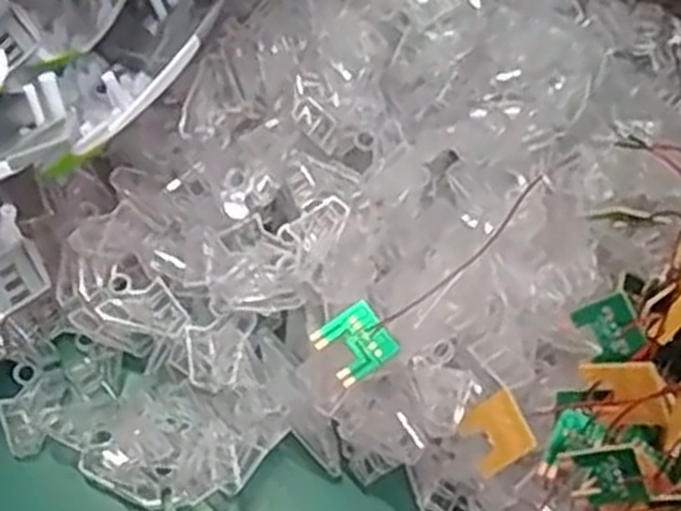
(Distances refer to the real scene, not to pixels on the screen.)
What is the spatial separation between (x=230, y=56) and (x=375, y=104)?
0.072m

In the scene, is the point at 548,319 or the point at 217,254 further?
the point at 217,254

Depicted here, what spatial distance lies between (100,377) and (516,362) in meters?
0.178

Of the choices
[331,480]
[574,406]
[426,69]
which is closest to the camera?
[574,406]

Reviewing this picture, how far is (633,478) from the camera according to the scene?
0.319 meters

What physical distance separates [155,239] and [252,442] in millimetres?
100

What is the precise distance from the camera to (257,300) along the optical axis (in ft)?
1.247

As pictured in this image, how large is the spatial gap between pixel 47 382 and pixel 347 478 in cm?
13.7

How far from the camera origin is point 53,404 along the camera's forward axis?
38.4 cm

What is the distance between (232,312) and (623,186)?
16.9cm

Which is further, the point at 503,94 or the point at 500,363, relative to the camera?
the point at 503,94

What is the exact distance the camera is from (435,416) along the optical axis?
343mm

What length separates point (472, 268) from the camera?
350 millimetres

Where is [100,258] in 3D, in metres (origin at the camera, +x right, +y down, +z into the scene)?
(-0.105, 0.001, 0.389)

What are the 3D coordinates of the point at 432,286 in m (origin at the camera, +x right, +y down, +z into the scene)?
(0.034, 0.012, 0.349)

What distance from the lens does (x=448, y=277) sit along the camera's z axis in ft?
1.144

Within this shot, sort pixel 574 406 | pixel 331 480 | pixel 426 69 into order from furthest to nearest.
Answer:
pixel 426 69 > pixel 331 480 > pixel 574 406

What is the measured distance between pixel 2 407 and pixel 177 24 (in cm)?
19.1

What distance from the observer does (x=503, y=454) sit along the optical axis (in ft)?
1.088

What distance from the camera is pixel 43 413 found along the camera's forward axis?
0.382 metres

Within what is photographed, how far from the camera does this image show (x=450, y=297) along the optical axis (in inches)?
13.69

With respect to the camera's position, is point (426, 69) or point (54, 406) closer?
point (54, 406)

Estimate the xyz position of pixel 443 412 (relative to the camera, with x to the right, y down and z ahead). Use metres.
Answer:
(0.038, 0.059, 0.342)
